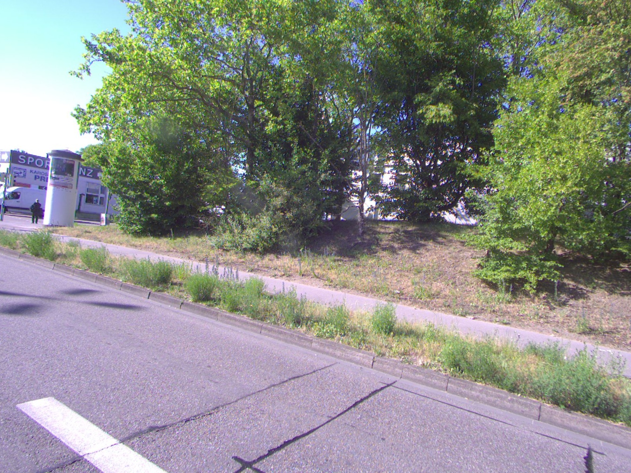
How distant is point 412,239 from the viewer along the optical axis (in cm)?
1357

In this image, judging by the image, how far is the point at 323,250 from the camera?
13.7 meters

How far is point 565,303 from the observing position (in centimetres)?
881

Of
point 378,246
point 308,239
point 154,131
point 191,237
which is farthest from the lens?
point 154,131

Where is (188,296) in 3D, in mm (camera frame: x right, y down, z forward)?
(-2519, 1152, 7841)

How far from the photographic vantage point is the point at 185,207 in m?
19.2

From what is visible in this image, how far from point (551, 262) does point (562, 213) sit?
1.46 metres

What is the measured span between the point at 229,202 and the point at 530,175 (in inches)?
425

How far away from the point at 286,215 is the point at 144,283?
6563 millimetres

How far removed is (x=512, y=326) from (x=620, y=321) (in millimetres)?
2354

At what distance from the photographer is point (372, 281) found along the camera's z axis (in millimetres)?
10824

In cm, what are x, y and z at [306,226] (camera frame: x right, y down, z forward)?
(-30, -33, 1406)

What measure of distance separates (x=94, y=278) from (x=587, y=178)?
11.3m

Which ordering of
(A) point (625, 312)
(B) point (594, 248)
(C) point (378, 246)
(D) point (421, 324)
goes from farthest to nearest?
(C) point (378, 246)
(B) point (594, 248)
(A) point (625, 312)
(D) point (421, 324)

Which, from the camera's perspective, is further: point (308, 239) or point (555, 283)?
point (308, 239)

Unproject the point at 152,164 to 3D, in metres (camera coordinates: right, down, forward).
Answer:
(-6.61, -2.79, 16.24)

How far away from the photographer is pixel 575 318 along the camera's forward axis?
8.09 m

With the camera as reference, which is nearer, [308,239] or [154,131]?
[308,239]

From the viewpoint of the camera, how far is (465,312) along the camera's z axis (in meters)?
8.58

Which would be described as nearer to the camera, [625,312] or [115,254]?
[625,312]

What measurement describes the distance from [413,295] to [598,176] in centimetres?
495

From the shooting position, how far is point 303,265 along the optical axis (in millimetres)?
12473

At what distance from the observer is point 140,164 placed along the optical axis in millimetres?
16567
